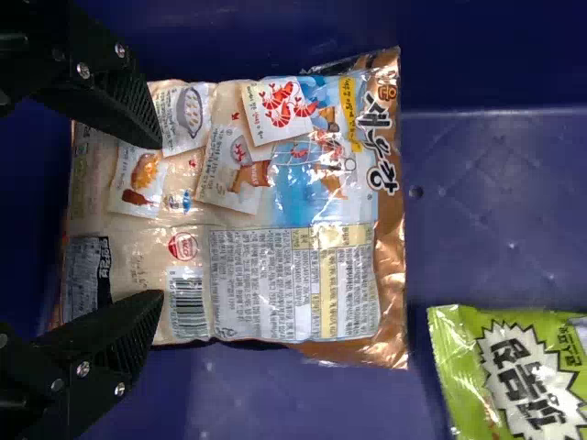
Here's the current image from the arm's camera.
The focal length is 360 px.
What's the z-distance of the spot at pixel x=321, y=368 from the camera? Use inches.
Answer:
The depth is 8 in.
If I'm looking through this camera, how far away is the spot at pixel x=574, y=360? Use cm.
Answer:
Close to 16 cm.
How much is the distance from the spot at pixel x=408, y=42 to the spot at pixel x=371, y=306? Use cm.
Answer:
Best guess: 14 cm.
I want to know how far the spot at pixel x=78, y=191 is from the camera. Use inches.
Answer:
The spot at pixel x=78, y=191 sits about 8 in away.
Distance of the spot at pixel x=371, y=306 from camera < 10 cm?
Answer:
no
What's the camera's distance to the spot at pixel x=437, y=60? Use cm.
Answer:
About 20 cm.
